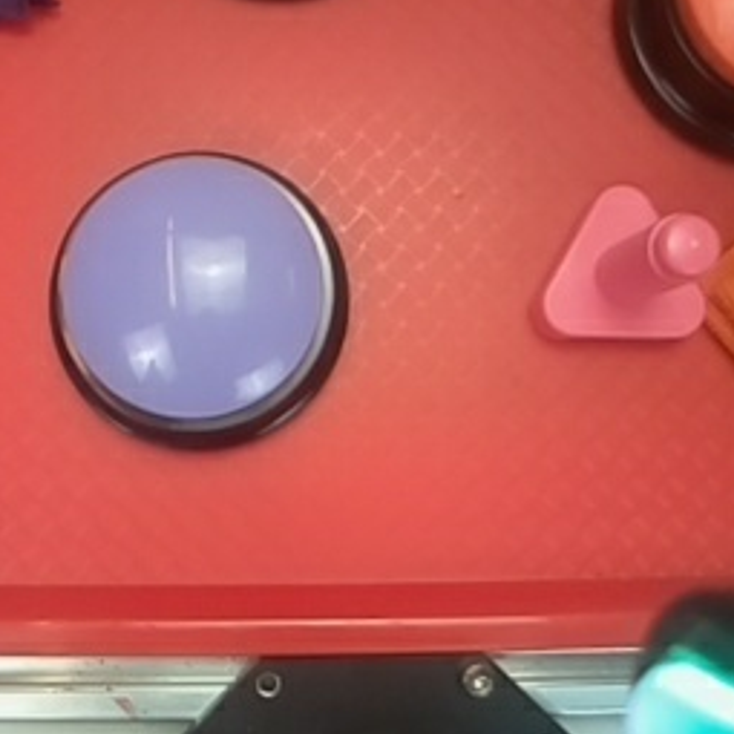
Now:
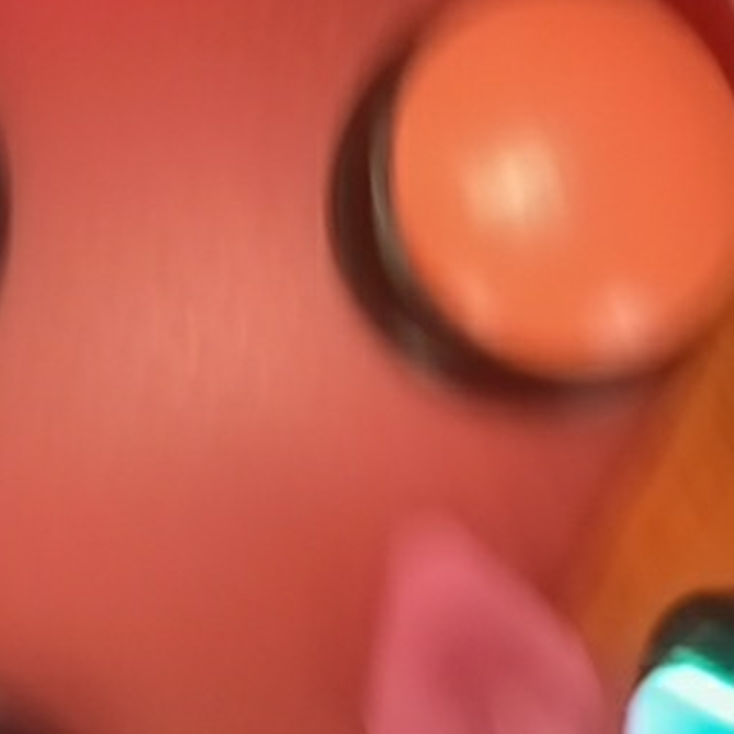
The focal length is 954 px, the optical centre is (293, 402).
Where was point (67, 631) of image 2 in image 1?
[363, 177]
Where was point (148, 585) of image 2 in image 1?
[425, 167]
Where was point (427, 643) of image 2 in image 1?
[600, 259]
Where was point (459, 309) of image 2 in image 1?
[699, 31]
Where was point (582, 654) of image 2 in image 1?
[699, 308]
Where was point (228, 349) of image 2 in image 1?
[526, 41]
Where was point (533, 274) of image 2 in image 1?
out of view
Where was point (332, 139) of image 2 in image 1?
out of view
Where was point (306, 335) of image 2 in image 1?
[579, 50]
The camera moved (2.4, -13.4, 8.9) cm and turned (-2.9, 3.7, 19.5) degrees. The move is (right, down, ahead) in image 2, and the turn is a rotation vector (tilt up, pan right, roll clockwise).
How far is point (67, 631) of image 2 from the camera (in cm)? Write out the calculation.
In image 1: (363, 177)
Lens distortion: small
Corrected for the turn = (363, 177) rotated by (2.9, -3.7, -19.5) degrees = (215, 126)
Parallax in y = 126 - 631 = -505 px
Pixels from centre = 126 - 402 = -276 px
Depth = (focal length * move down - pixels from centre * move ahead) / parallax = (954 * (-13.4) - (-276) * 8.9) / (-505) = (-12783.6 - (-2456.4)) / (-505) = -10327.2 / (-505) = 20.4 cm
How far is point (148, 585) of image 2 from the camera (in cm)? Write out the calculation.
In image 1: (425, 167)
Lens distortion: small
Corrected for the turn = (425, 167) rotated by (2.9, -3.7, -19.5) degrees = (270, 96)
Parallax in y = 96 - 585 = -489 px
Pixels from centre = 96 - 402 = -306 px
Depth = (focal length * move down - pixels from centre * move ahead) / parallax = (954 * (-13.4) - (-306) * 8.9) / (-489) = (-12783.6 - (-2723.4)) / (-489) = -10060.2 / (-489) = 20.6 cm
